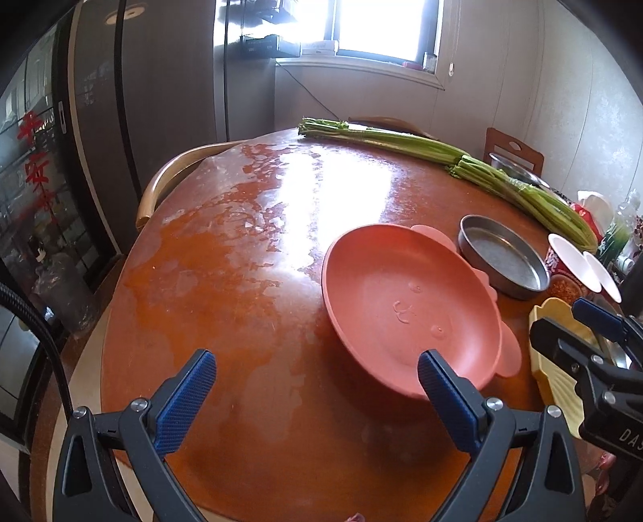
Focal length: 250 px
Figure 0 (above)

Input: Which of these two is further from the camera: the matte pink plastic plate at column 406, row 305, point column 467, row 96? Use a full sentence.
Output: Between the matte pink plastic plate at column 406, row 305 and point column 467, row 96, the object deeper in the scene is point column 467, row 96.
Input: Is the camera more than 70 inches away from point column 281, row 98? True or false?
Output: False
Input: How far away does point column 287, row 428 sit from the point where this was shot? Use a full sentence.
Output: The estimated depth of point column 287, row 428 from the camera is 4.7 inches.
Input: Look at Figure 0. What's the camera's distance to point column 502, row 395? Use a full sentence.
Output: Seen from the camera, point column 502, row 395 lies at a depth of 5.2 inches.
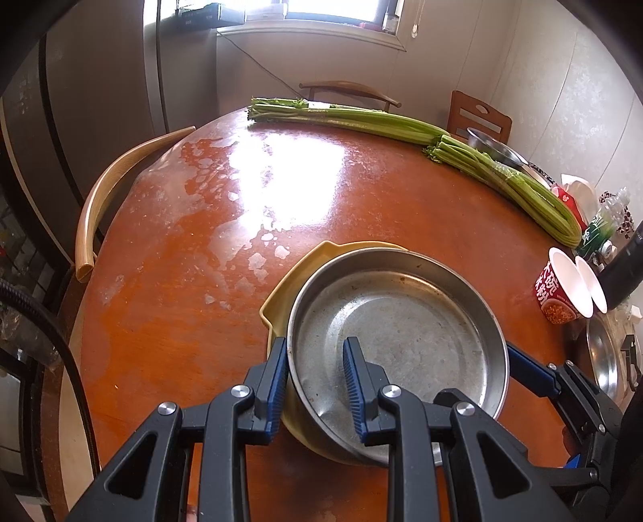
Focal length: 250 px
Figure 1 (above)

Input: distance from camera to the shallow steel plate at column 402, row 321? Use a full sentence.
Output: From the viewpoint of this photo, the shallow steel plate at column 402, row 321 is 6.0 inches away.
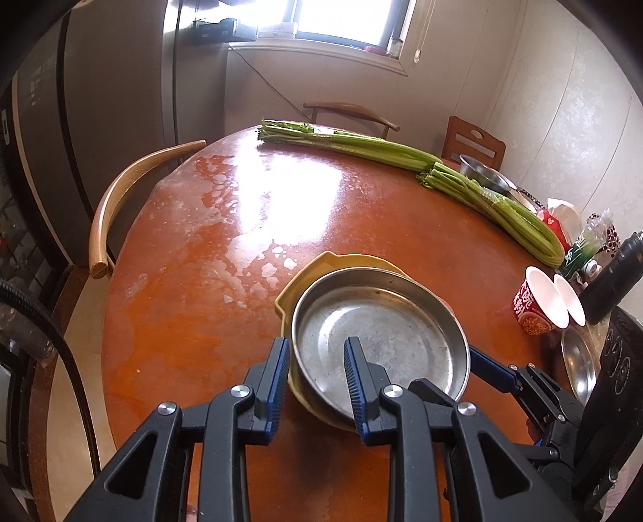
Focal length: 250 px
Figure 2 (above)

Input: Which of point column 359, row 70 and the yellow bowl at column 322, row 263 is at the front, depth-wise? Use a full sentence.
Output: Of point column 359, row 70 and the yellow bowl at column 322, row 263, the one in front from the camera's view is the yellow bowl at column 322, row 263.
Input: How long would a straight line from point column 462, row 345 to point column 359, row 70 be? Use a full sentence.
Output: Going straight from point column 462, row 345 to point column 359, row 70 covers 52.5 inches.
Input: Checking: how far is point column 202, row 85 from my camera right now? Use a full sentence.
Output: Measured from the camera, point column 202, row 85 is 25.6 inches away.
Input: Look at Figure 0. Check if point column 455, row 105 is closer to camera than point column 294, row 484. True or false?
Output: False
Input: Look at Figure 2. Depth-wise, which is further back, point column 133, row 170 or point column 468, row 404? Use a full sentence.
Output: Comparing point column 133, row 170 with point column 468, row 404, the object at greater depth is point column 133, row 170.
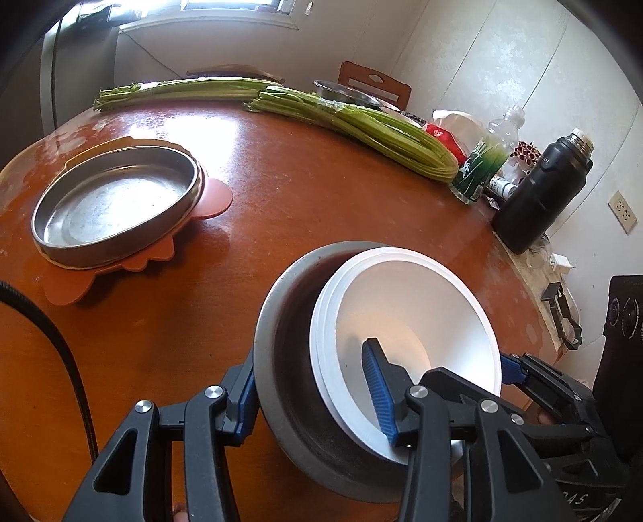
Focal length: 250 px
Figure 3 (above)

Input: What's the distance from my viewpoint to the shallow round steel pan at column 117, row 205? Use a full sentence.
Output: In this image, the depth of the shallow round steel pan at column 117, row 205 is roughly 5.3 inches.
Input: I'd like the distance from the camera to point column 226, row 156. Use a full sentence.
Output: Point column 226, row 156 appears at a camera distance of 9.8 inches.
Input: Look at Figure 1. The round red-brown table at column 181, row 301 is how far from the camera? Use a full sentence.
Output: From where the picture was taken, the round red-brown table at column 181, row 301 is about 6.8 inches away.
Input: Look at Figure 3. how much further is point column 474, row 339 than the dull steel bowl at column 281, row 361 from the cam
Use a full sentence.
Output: The additional distance from the camera to point column 474, row 339, beyond the dull steel bowl at column 281, row 361, is 1.1 inches.
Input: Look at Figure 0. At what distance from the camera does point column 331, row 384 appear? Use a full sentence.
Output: The camera sees point column 331, row 384 at a depth of 5.5 inches.
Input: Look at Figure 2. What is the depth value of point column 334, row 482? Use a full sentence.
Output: The z-distance from the camera to point column 334, row 482 is 5.2 inches.
